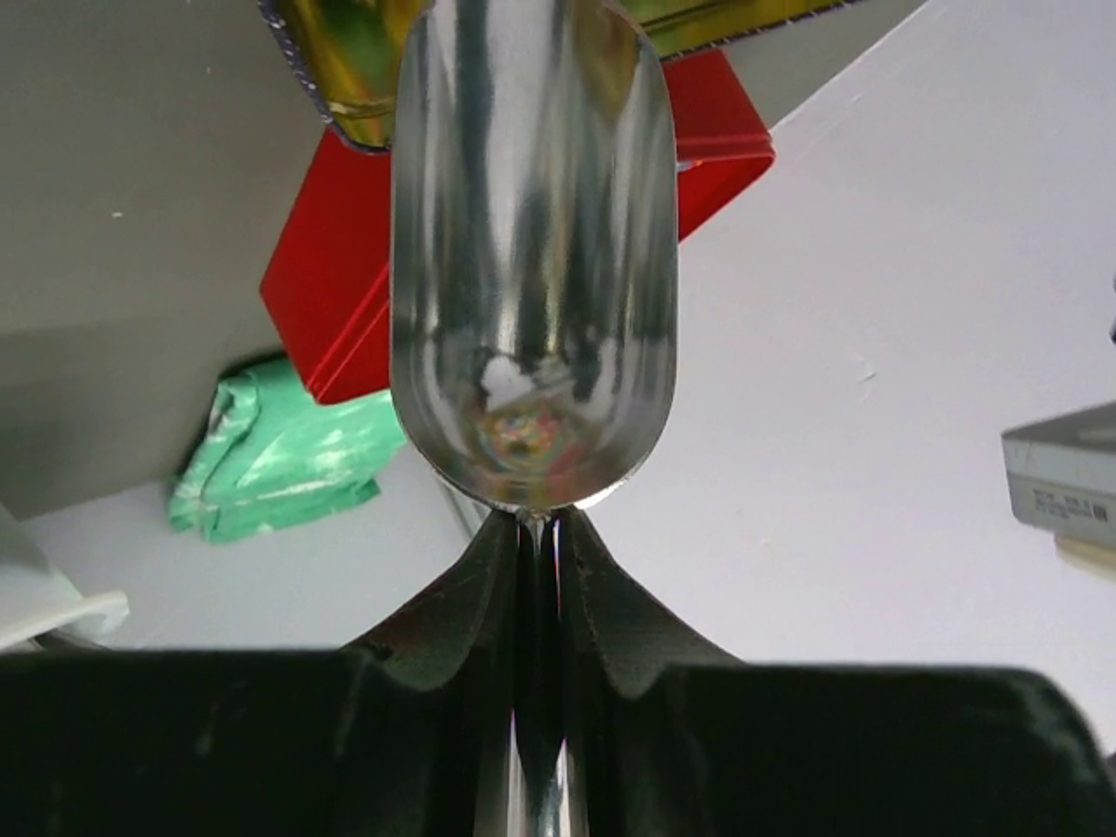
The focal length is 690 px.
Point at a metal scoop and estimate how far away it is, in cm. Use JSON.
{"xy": [536, 210], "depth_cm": 11.1}
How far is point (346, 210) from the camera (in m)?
0.241
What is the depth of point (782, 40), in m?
0.337
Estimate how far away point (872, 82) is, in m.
0.404
